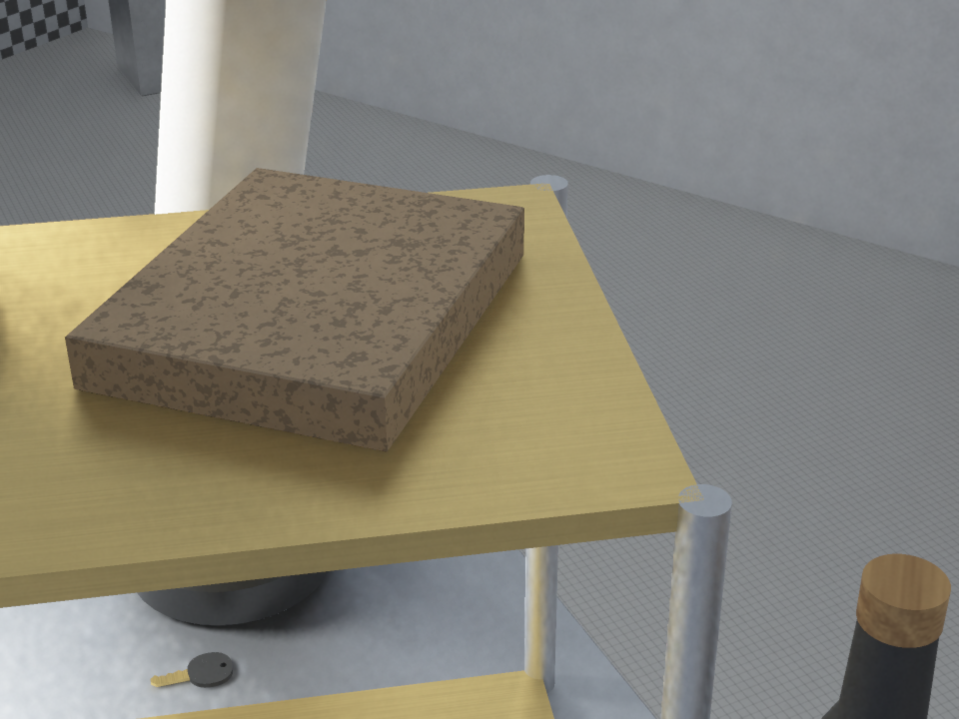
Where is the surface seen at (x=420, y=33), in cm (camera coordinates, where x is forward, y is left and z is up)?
(382.1, 15.1, 82.6)

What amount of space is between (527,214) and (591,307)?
0.091 metres

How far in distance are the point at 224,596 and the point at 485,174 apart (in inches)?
109.75

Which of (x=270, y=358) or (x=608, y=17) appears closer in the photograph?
(x=270, y=358)

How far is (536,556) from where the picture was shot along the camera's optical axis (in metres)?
0.843

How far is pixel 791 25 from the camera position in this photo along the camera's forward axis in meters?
3.215

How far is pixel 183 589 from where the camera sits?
3.065 ft

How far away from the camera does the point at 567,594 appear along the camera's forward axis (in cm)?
233.7

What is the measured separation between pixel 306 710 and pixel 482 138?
3064mm

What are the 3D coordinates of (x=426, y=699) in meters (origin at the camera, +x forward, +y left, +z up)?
(0.878, 0.031, -0.198)

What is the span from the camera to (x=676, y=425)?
2729mm

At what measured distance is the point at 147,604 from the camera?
96.9 centimetres

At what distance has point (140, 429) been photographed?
0.554m

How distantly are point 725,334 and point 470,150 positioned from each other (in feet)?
3.410

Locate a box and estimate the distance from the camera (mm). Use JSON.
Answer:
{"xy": [304, 307], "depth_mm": 580}

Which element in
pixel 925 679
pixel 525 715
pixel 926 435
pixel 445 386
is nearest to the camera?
pixel 925 679

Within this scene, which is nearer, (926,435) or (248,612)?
(248,612)

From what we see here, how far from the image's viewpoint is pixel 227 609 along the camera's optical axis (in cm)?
94.0
